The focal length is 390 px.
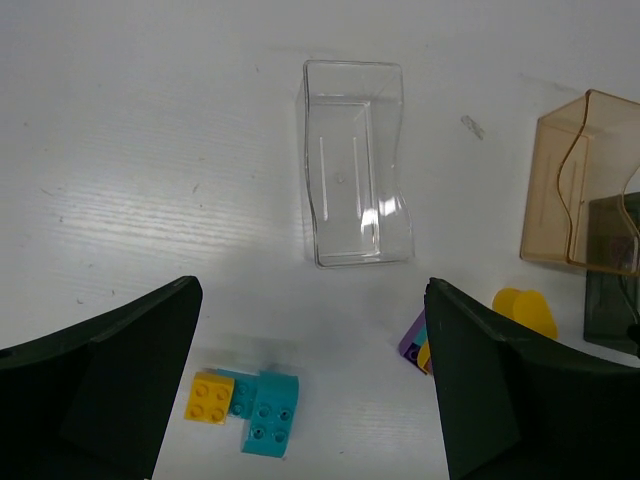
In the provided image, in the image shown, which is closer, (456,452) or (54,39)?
(456,452)

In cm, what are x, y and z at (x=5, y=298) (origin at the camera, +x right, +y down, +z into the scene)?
(-24.9, 4.3, 30.7)

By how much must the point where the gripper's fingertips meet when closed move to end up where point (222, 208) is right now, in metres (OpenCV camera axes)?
(-0.079, -0.047, 0.194)

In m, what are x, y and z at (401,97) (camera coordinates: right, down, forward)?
(0.079, -0.142, 0.381)

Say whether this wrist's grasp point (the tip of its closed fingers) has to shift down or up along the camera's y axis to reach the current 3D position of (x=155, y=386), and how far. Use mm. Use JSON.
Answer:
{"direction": "down", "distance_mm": 24}

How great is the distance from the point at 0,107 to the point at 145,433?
332 mm

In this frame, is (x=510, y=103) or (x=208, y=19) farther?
(x=510, y=103)

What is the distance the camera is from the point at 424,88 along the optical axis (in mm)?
386

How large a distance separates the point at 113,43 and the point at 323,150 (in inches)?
7.85

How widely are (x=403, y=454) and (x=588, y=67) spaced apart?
45.1 centimetres

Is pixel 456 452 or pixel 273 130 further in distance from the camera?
pixel 273 130

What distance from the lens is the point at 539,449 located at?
0.069 metres

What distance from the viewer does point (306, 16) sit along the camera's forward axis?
0.363 m

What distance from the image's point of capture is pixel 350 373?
362 mm

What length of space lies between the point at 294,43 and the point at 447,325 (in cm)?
32.7

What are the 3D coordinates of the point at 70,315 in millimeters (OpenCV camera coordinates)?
(-203, 58, 316)

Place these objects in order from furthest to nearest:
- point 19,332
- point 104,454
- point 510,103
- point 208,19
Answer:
point 510,103 > point 208,19 > point 19,332 > point 104,454

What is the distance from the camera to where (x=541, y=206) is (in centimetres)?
40.6

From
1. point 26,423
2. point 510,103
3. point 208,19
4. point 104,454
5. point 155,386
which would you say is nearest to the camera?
point 26,423

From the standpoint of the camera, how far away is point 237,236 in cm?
34.5

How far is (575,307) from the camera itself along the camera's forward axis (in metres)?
0.414

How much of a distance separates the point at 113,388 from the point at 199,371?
0.261 metres

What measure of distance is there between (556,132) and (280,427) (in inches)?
14.85

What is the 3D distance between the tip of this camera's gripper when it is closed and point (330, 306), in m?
0.215

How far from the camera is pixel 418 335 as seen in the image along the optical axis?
0.355 metres

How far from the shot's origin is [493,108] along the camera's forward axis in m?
0.401

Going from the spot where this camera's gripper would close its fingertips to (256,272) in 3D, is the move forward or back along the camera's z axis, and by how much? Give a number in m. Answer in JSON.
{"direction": "forward", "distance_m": 0.198}
